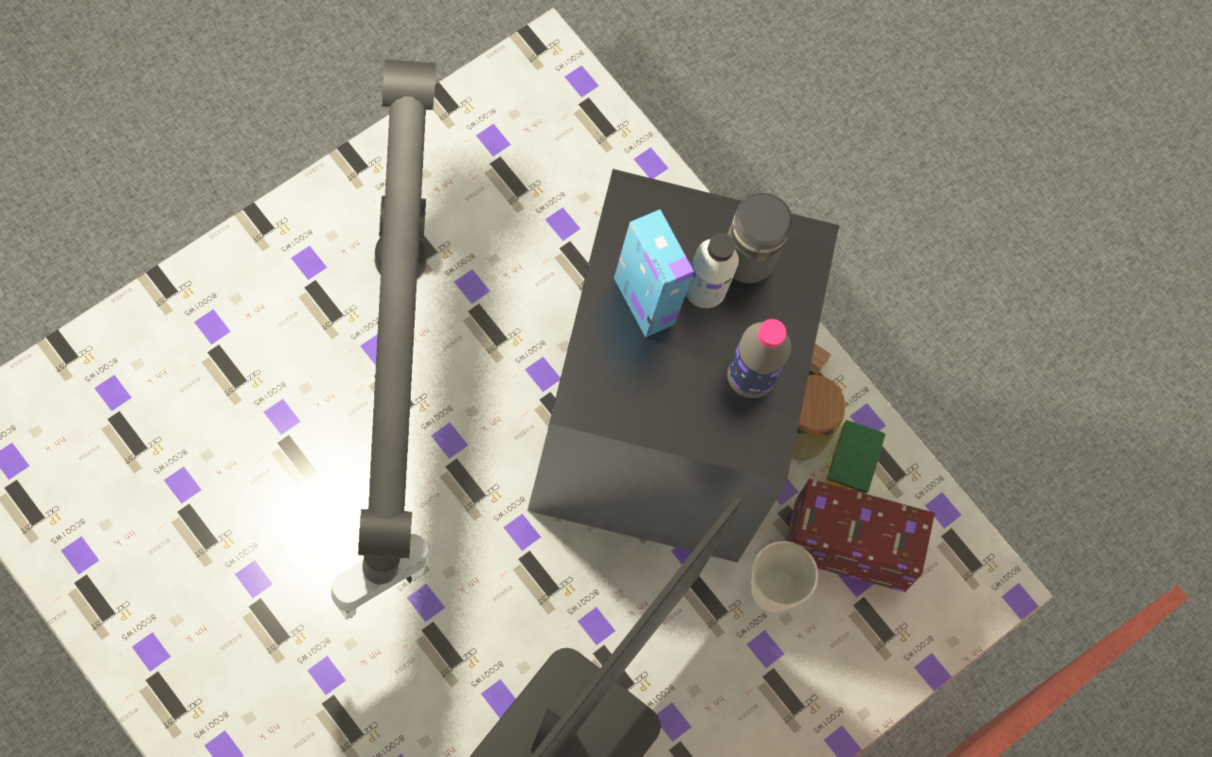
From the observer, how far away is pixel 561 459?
8.812 ft

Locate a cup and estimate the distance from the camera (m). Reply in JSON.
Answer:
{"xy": [783, 576], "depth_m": 2.914}

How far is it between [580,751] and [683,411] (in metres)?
0.491

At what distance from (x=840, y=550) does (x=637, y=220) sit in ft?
1.921

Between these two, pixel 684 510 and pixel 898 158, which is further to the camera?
pixel 898 158

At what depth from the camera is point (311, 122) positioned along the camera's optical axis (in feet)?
12.234

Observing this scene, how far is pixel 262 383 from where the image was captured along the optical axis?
2932 mm

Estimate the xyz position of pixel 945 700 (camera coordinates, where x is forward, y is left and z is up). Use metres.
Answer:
(3.510, -0.532, -0.505)

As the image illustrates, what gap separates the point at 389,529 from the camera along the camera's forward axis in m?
2.470

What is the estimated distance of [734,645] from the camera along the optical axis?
113.39 inches

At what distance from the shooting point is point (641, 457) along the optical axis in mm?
2615

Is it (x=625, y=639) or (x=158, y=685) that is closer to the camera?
(x=625, y=639)

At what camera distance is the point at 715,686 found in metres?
2.859

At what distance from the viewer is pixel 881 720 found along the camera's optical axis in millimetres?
2867

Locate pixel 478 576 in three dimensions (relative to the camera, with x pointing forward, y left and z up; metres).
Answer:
(2.875, 0.164, -0.255)

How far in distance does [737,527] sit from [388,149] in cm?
66.0

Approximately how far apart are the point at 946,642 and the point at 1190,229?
1234 millimetres

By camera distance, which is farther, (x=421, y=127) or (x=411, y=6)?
(x=411, y=6)
